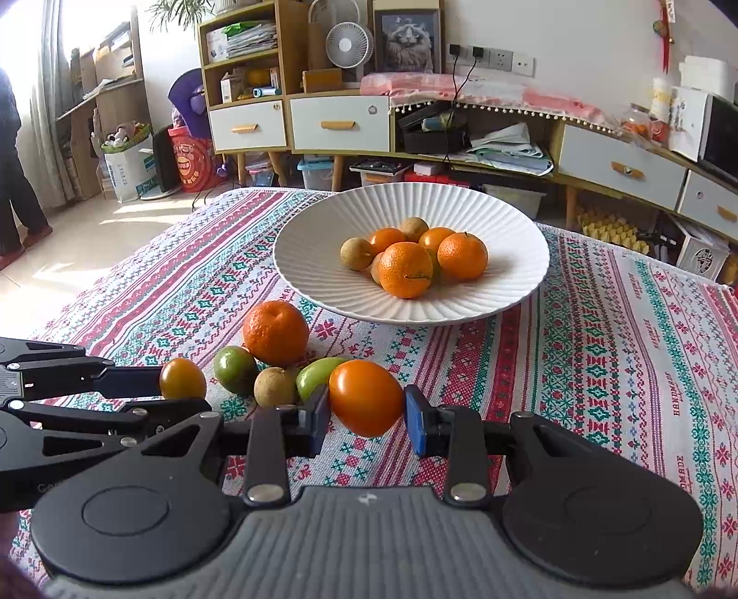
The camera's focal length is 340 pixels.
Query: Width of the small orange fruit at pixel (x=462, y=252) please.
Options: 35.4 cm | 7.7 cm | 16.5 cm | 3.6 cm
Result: 3.6 cm
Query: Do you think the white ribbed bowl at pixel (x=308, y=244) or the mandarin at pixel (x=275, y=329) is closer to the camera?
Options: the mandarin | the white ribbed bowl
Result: the mandarin
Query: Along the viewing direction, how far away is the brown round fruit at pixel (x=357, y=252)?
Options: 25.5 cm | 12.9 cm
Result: 25.5 cm
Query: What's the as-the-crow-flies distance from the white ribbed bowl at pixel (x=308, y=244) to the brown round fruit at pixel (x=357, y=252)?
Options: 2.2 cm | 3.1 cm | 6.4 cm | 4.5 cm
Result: 4.5 cm
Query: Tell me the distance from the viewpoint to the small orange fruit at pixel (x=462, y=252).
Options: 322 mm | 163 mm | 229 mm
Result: 229 mm
